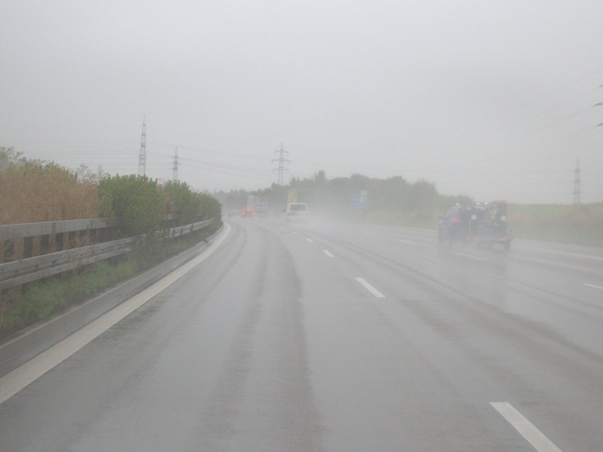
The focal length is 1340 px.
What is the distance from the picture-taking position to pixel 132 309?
19.1 meters

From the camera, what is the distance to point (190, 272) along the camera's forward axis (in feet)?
95.4

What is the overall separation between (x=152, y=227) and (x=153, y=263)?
895mm

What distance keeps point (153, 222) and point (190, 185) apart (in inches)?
781

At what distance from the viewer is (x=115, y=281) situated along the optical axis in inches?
851

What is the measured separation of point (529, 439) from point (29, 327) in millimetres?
7053

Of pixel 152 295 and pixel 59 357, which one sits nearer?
pixel 59 357

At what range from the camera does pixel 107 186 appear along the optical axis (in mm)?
28430

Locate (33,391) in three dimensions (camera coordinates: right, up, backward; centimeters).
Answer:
(-220, -135, -1098)

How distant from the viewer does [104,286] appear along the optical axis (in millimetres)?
19945

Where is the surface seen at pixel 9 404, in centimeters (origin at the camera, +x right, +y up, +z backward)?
(-221, -134, -1016)

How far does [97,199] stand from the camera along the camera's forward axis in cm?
2790

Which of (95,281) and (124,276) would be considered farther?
(124,276)

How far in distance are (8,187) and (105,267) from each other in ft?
9.70

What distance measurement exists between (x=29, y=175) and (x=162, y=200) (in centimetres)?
770

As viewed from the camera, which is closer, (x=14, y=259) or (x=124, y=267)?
(x=14, y=259)

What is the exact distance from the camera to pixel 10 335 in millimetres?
13626

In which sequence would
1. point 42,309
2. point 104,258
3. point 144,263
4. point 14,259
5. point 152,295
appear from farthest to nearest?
point 144,263
point 152,295
point 104,258
point 14,259
point 42,309

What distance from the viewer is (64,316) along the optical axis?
16.2 metres

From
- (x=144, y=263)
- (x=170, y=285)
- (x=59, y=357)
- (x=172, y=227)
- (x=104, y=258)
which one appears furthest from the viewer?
(x=172, y=227)

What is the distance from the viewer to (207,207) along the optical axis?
48.0 meters

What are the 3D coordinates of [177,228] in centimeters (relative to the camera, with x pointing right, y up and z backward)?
(-320, -7, -3451)

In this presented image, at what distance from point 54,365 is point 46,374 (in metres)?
0.75
